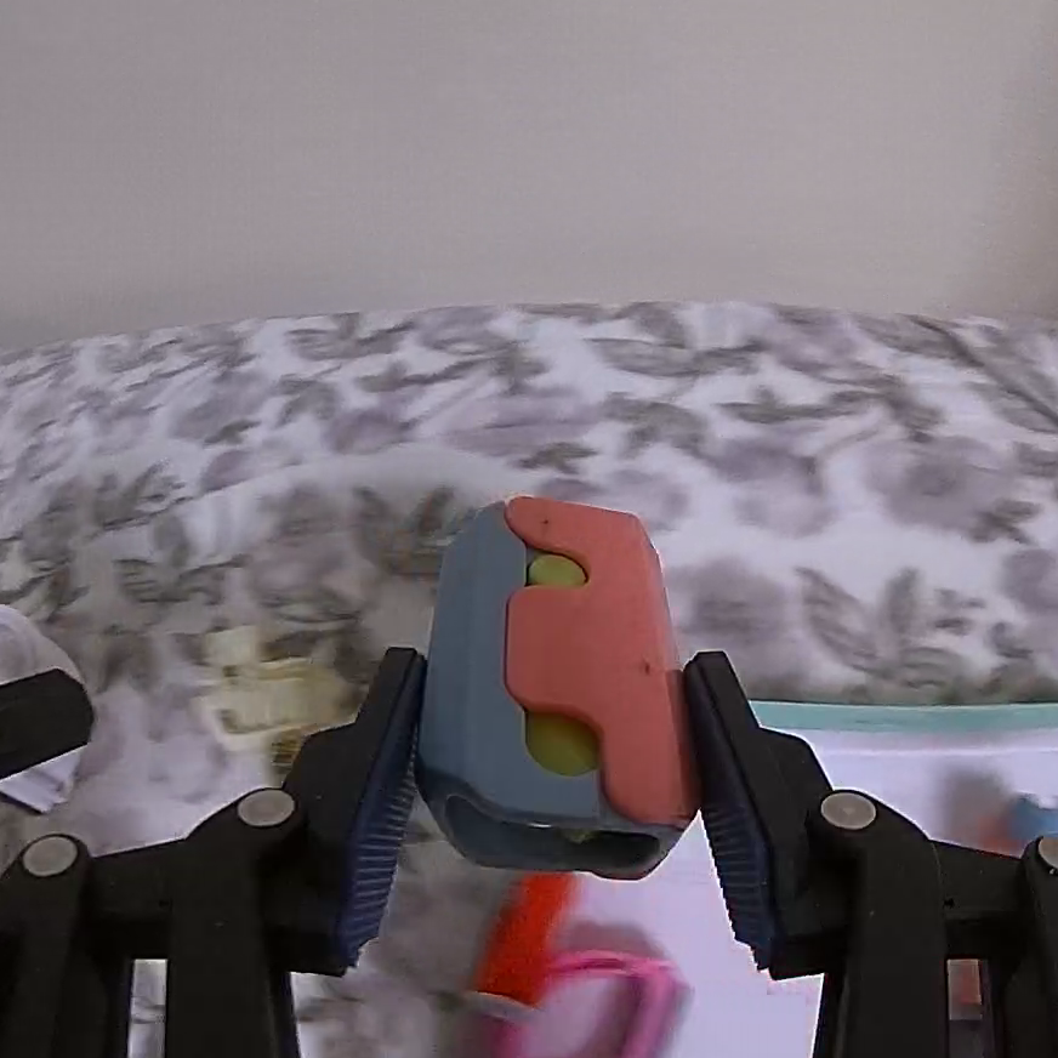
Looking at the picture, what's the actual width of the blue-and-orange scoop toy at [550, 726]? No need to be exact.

I'd put it at 4 cm.

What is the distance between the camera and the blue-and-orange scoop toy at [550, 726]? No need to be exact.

Roughly 10 cm from the viewpoint.

